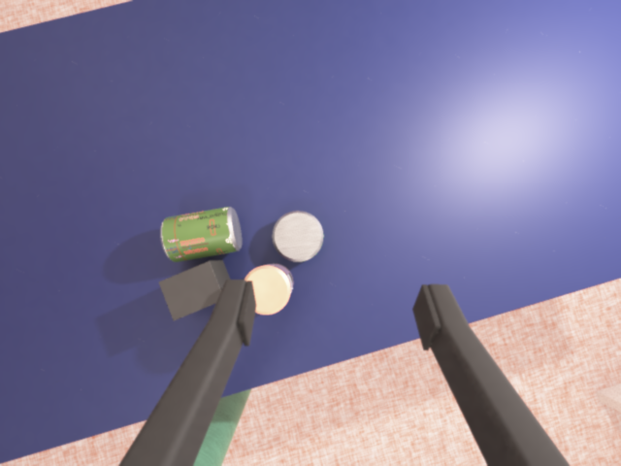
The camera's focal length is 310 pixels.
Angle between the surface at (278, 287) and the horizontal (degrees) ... 0
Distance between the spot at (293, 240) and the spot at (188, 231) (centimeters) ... 16.2
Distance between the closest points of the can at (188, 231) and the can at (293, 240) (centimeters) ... 5.3
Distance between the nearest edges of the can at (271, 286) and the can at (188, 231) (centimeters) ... 4.5
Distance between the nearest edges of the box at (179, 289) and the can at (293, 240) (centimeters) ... 9.4
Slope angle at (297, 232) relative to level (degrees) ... 0
